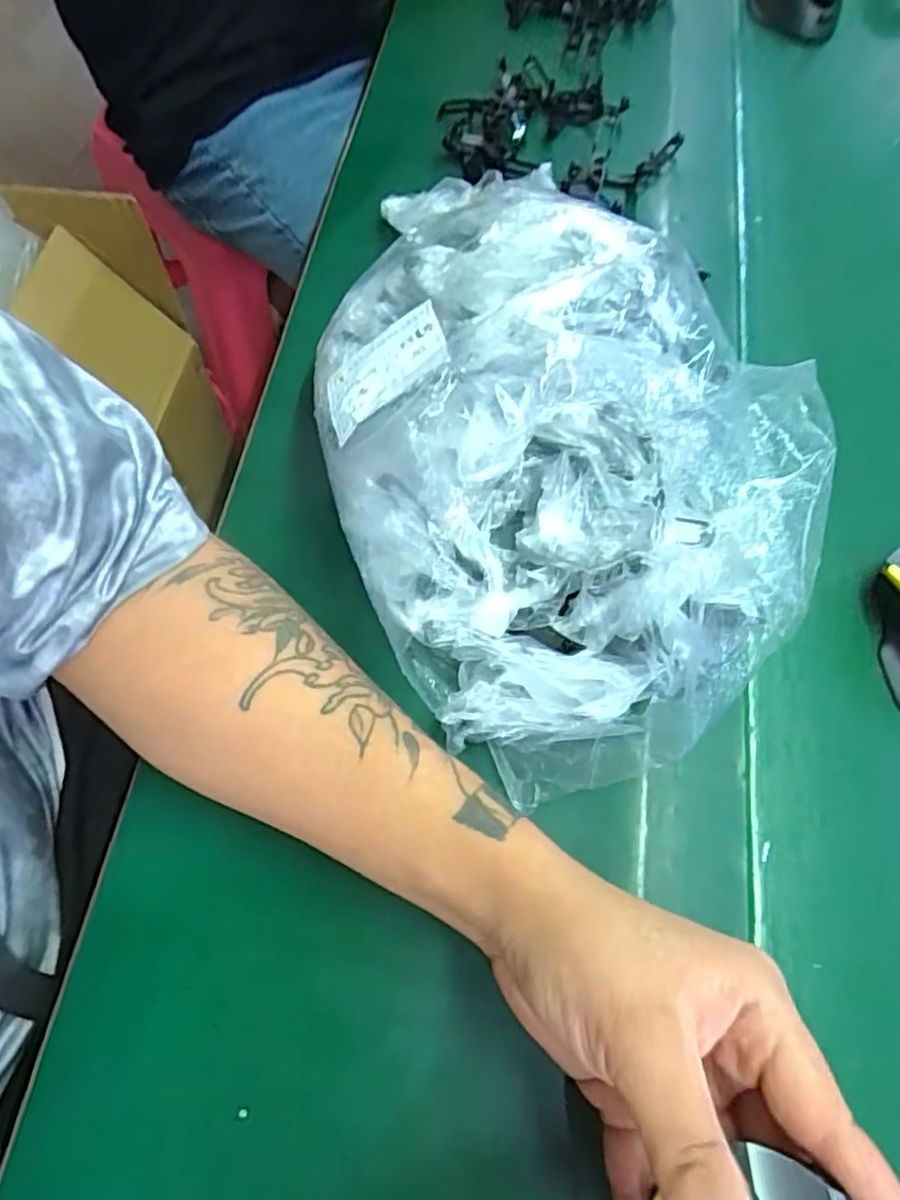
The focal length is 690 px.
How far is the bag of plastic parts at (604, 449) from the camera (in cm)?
35.2
